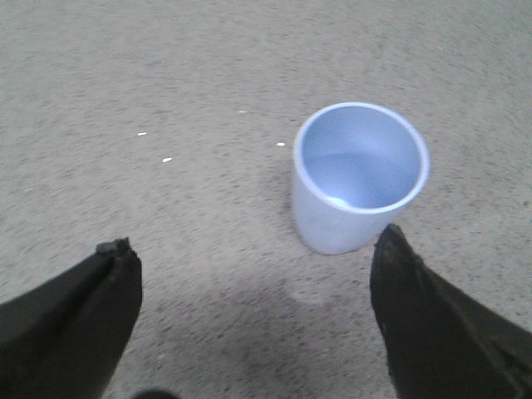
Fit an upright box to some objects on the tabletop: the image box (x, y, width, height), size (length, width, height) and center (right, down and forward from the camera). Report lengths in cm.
light blue cup: [292, 102, 138, 152], [7.7, 7.6, 10.7], [5.5, -0.2, 28.7] cm

